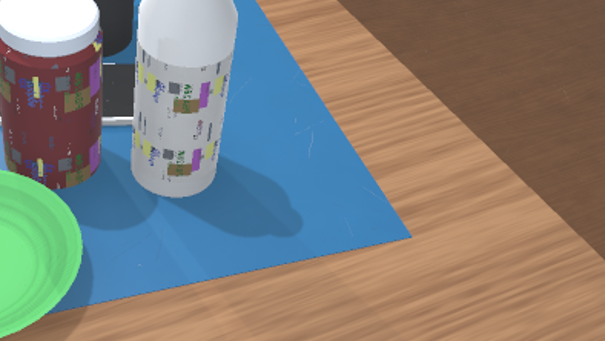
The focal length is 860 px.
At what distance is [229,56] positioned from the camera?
1.837ft

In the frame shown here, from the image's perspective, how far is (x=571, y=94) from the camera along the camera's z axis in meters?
2.238

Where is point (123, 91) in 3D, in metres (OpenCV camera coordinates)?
(-0.144, -0.064, 0.685)

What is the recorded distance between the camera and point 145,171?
0.611 meters

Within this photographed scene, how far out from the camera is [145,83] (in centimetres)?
56.2

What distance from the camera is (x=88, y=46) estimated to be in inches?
21.27

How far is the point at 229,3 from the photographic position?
1.778 feet

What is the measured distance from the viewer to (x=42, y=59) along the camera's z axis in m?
0.524

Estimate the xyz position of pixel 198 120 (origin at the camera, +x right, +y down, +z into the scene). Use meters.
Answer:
(-0.070, -0.034, 0.576)

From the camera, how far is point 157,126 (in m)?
0.578

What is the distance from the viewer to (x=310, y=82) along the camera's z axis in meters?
0.750

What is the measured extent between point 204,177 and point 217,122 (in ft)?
0.164

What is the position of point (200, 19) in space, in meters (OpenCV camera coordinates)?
(-0.063, -0.093, 0.526)
